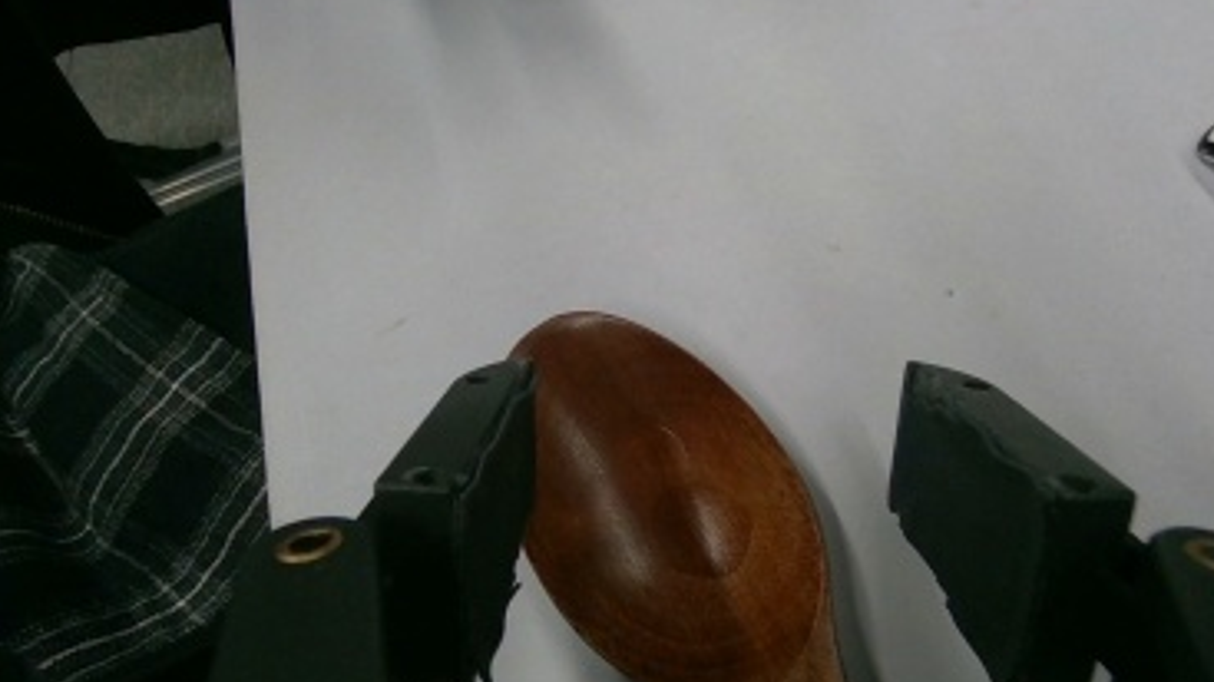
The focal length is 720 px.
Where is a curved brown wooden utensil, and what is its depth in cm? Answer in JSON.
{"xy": [676, 547], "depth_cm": 10.1}
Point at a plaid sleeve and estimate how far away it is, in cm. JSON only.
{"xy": [107, 518], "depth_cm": 19.0}
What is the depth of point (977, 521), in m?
0.073
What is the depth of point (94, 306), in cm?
21.8
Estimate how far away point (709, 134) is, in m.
0.151
